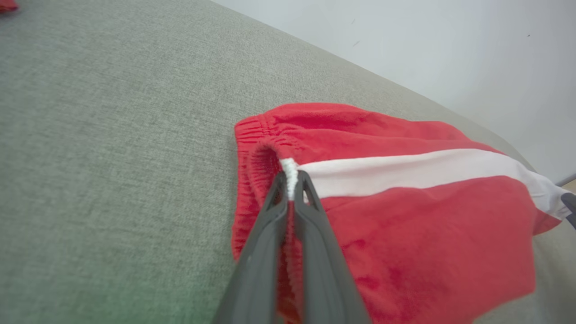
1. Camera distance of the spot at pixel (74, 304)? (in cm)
7.4 cm.
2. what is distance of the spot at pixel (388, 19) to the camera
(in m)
0.496 m.
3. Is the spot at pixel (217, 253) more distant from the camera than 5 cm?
Yes.
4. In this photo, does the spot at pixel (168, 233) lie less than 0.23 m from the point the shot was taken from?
Yes.
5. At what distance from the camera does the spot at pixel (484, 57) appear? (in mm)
560 mm.
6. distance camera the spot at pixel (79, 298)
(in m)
0.076 m.
